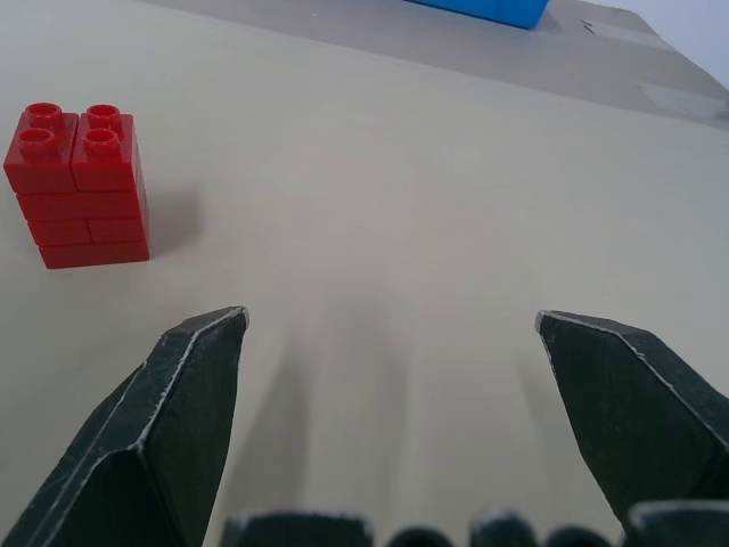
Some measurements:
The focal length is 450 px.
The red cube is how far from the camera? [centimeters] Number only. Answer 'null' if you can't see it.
12.9
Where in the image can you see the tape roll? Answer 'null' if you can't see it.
null
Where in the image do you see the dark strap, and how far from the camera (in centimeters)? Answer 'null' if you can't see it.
null
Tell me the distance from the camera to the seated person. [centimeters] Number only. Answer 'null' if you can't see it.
null
